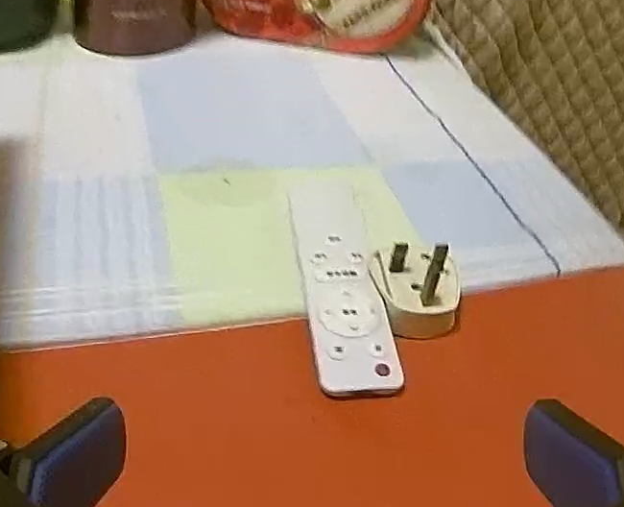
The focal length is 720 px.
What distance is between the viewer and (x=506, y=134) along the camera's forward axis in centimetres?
54.8

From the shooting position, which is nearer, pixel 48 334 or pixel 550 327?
pixel 48 334

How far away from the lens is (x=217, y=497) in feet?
0.897

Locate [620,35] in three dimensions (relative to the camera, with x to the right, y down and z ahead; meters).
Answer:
(0.383, -0.270, 0.805)

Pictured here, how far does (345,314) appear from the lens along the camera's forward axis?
13.76 inches

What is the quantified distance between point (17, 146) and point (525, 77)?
22.90 inches

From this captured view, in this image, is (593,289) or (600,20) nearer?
(593,289)

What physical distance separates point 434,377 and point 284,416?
3.06 inches

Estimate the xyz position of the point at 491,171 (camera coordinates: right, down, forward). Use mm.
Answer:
(127, -58, 499)

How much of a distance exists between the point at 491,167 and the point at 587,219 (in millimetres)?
80

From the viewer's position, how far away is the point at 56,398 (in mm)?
300

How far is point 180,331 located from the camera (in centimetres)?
34.4

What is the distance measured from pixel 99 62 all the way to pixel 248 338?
1.068 ft

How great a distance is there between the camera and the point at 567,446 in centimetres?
11.4

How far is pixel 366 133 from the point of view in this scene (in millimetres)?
516

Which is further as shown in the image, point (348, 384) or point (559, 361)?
point (559, 361)

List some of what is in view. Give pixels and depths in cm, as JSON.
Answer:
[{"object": "white remote", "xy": [347, 293], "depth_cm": 35.9}, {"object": "red tabletop", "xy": [251, 470], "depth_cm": 28.7}, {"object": "cream three-pin plug", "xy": [419, 293], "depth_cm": 36.0}]

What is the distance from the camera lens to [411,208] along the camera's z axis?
0.451 metres
